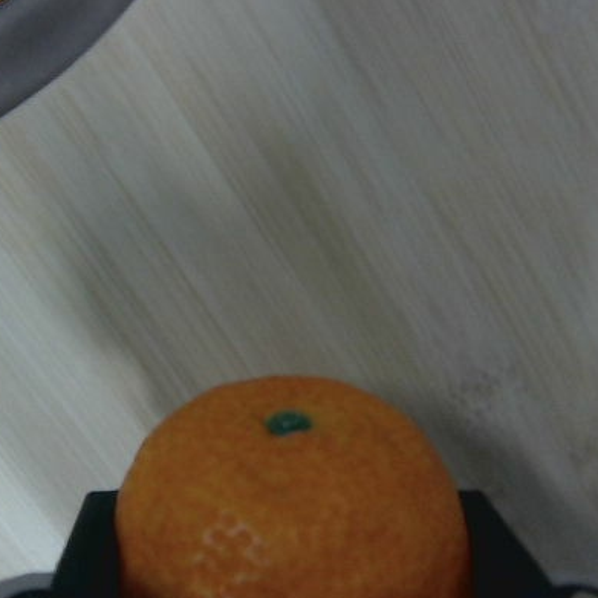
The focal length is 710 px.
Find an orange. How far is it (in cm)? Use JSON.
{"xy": [288, 503], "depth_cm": 11.6}
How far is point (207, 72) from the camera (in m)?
0.17
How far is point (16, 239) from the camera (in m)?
0.18
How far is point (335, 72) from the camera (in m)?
0.17
